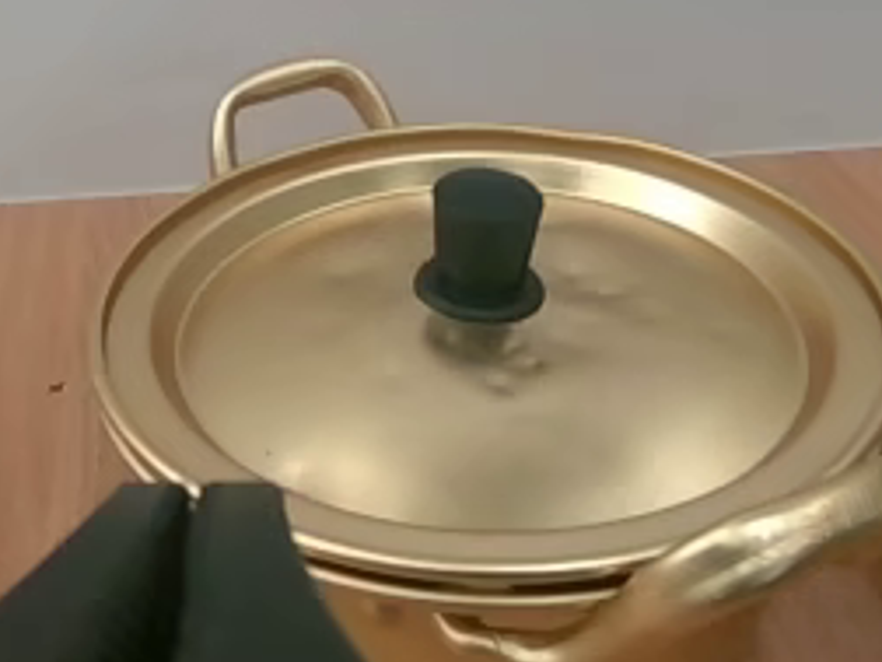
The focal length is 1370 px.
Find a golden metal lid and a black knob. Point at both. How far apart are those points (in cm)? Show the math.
Golden metal lid: pixel (705, 362), depth ~ 27.7 cm
Black knob: pixel (477, 278), depth ~ 28.5 cm
Offset in the image plane ~ 4.8 cm
Depth offset = 28.5 - 27.7 = 0.8 cm
Straight-line distance = sqrt(offset in the image plane**2 + depth offset**2) = sqrt(4.8**2 + 0.8**2) = 4.9 cm
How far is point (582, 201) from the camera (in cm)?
34.8
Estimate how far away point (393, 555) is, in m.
0.228
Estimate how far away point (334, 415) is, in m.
0.269
